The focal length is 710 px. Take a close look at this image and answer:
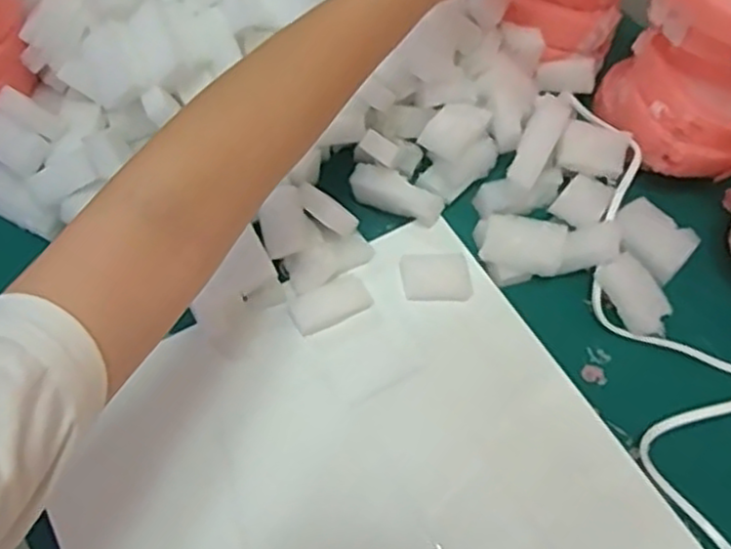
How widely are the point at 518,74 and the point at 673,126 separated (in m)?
0.113

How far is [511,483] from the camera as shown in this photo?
0.408 meters

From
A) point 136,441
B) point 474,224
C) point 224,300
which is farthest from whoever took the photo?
point 474,224

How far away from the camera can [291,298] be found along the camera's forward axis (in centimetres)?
44.2

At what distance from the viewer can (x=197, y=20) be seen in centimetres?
45.3

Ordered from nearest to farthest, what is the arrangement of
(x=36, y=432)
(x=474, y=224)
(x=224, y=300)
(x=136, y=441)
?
(x=36, y=432), (x=136, y=441), (x=224, y=300), (x=474, y=224)

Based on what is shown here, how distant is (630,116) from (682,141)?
0.128 ft

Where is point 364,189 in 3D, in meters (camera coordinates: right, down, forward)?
(-0.002, -0.059, 0.486)

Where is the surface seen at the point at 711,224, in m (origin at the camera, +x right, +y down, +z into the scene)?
(0.239, -0.036, 0.514)

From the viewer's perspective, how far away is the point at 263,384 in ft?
1.390

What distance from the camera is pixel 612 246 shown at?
0.472 m

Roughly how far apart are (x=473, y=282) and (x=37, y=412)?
0.302m

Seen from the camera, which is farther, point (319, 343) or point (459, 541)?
point (319, 343)

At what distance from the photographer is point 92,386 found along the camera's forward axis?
24.0 centimetres

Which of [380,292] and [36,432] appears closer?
[36,432]

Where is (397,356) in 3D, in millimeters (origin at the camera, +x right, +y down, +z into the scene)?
(19, 50, 441)

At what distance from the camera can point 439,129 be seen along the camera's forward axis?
476mm

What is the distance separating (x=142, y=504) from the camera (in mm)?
379

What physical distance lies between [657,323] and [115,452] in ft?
1.118

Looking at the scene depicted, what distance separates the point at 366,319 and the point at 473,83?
0.198 m

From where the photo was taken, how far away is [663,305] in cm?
47.2

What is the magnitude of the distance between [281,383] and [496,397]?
12.8cm
